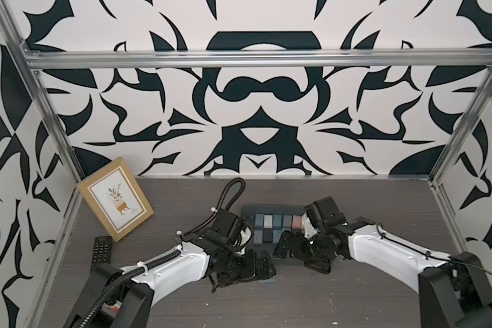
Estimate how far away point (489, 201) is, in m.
1.017
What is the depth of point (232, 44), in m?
0.932
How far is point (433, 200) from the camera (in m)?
1.209
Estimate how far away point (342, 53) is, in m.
0.954
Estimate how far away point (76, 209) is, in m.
1.183
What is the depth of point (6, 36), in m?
0.879
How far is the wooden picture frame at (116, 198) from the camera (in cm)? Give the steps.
Physical span ≈ 13.4 cm
Edges: (96, 212), (137, 185)
Apparent span = sqrt((137 - 96)^2 + (212 - 185)^2) = 49 px
Focal length ≈ 380 px
Distance from the camera = focal length * physical span / apparent span = 380 * 13.4 / 49 = 103.9 cm
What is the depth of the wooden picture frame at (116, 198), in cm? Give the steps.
Physical span ≈ 19.4 cm
Edges: (98, 168), (135, 227)
Apparent span = sqrt((135 - 98)^2 + (227 - 168)^2) = 70 px
Distance from the camera = focal length * physical span / apparent span = 380 * 19.4 / 70 = 105.3 cm
